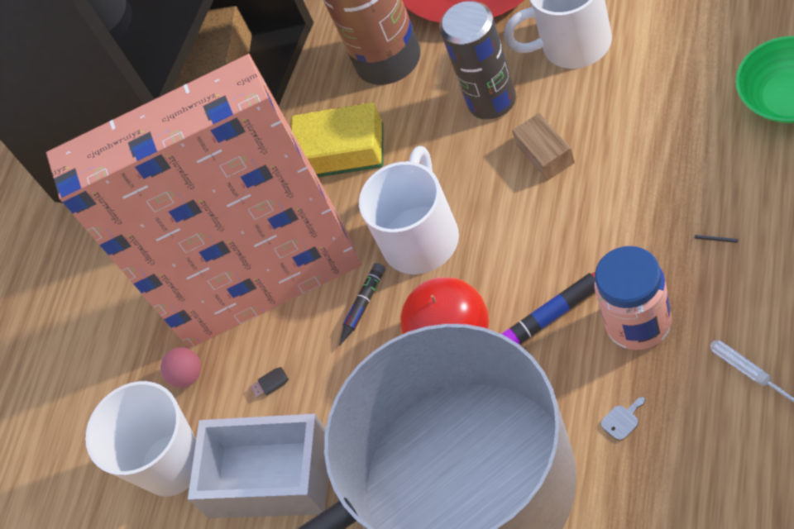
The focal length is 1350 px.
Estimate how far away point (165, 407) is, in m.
1.274
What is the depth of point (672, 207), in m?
1.303
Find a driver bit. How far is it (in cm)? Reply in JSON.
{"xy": [715, 238], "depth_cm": 126.8}
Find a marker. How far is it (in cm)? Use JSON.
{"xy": [552, 309], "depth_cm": 126.0}
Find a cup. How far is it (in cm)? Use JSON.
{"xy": [142, 437], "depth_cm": 130.2}
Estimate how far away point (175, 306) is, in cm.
130.3
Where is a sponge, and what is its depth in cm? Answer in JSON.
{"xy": [341, 139], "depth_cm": 140.2}
